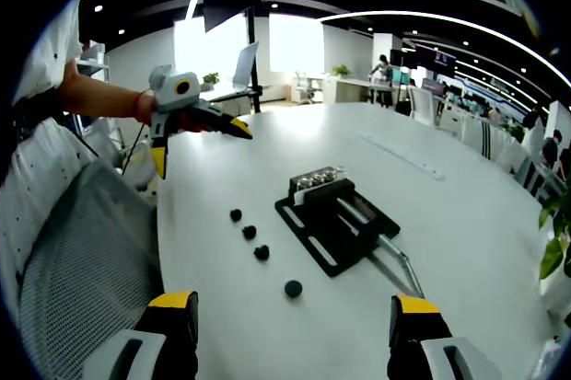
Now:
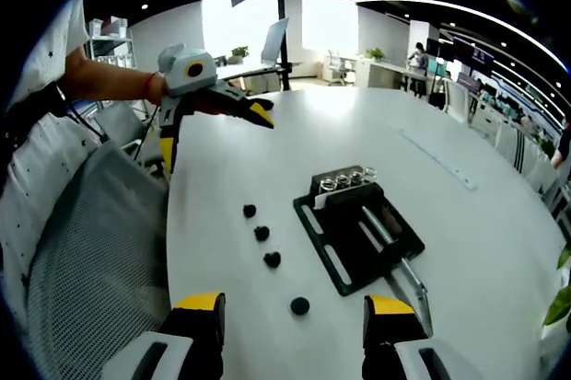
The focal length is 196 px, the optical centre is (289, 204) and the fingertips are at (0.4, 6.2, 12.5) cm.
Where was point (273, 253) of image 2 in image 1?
[262, 246]
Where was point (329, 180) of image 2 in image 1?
[305, 179]
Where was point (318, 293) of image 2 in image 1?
[307, 277]
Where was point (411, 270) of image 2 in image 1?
[389, 242]
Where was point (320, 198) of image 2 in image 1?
[299, 194]
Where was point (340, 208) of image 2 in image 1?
[317, 203]
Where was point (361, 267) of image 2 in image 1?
[344, 251]
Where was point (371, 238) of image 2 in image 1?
[348, 225]
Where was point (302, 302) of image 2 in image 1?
[295, 284]
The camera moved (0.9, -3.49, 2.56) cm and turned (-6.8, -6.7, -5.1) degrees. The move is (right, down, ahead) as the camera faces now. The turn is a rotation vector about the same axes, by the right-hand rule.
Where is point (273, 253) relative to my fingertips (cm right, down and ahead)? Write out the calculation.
Same point in image 1: (262, 246)
Lens distortion: small
Without the rotation = (262, 246) rotated by (6.8, 6.7, 5.1) degrees = (283, 220)
Parallax in y = 220 − 253 = -33 px
Pixels from centre = 220 − 204 = 16 px
Depth = (focal length × move down − pixels from centre × move ahead) ÷ parallax = (196 × (-3.49) − 16 × 2.56) ÷ (-33) = (-684.04 − 40.96) ÷ (-33) = -725 ÷ (-33) = 22.0 cm
Right of the camera ≈ -1.8 cm
Down from the camera ≈ 5.7 cm
Offset = (right, down, depth) − fingertips = (-1.8, 5.7, 22.0) − (0.4, 6.2, 12.5) = (-2.2, -0.5, 9.5) cm
Would the fingertips close on that exact spot? no
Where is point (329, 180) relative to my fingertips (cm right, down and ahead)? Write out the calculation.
Same point in image 1: (305, 179)
Lens distortion: small
Without the rotation = (305, 179) rotated by (6.8, 6.7, 5.1) degrees = (332, 157)
Parallax in y = 157 − 180 = -23 px
Pixels from centre = 157 − 204 = -47 px
Depth = (focal length × move down − pixels from centre × move ahead) ÷ parallax = (196 × (-3.49) − (-47) × 2.56) ÷ (-23) = (-684.04 − (-120.32)) ÷ (-23) = -563.72 ÷ (-23) = 24.5 cm
Right of the camera = (x − centre x) × depth ÷ focal length = (329 − 289) × 24.5 ÷ 196 = 5.0 cm
Down from the camera = (y − centre y) × depth ÷ focal length = (180 − 204) × 24.5 ÷ 196 = -3.0 cm
Offset = (right, down, depth) − fingertips = (5.0, -3.0, 24.5) − (0.4, 6.2, 12.5) = (4.6, -9.2, 12.0) cm
Would the fingertips close on that exact spot? no
